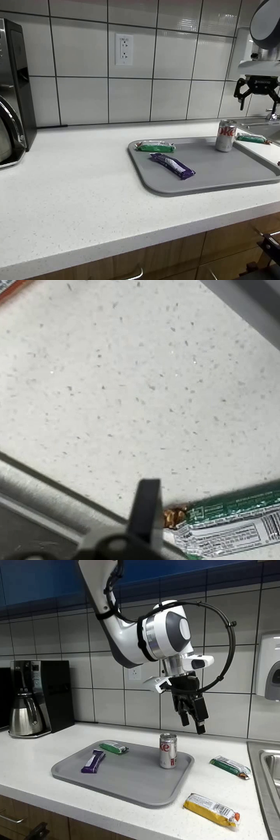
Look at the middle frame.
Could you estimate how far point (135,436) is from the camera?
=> 12.9 in.
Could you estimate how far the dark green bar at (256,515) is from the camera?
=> 12.6 in.
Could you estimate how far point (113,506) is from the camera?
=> 14.2 in.
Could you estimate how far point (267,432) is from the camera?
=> 12.2 in.
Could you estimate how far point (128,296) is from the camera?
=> 11.0 in.
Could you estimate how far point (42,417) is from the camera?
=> 13.0 in.
